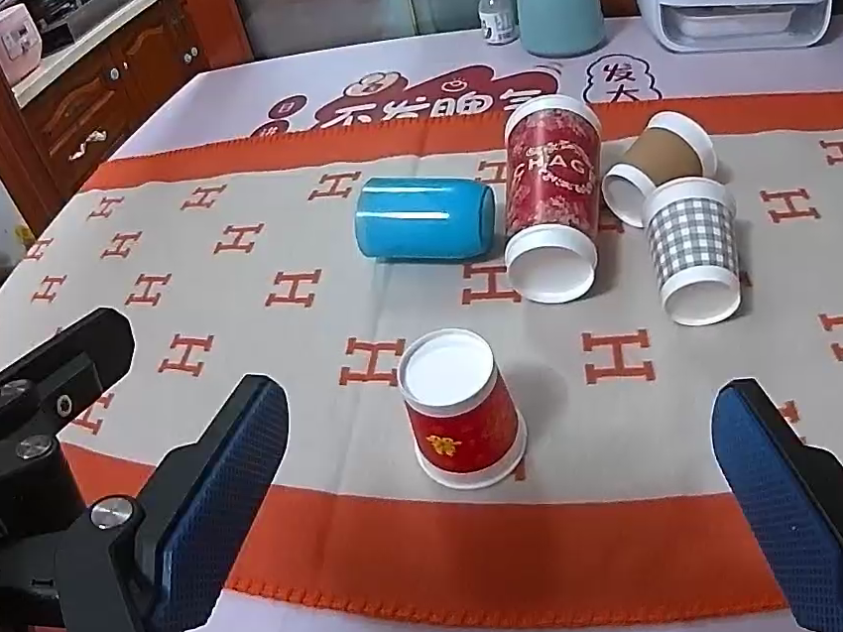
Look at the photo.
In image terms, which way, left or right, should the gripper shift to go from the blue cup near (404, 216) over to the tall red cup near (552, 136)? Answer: Right.
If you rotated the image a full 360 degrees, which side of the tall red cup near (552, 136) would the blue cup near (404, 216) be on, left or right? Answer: Left.
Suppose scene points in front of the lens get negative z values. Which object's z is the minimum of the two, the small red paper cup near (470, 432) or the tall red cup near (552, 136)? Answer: The tall red cup.
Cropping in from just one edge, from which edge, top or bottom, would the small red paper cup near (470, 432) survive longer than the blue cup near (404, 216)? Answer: Top.
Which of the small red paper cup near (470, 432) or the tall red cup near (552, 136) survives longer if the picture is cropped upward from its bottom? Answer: The tall red cup.
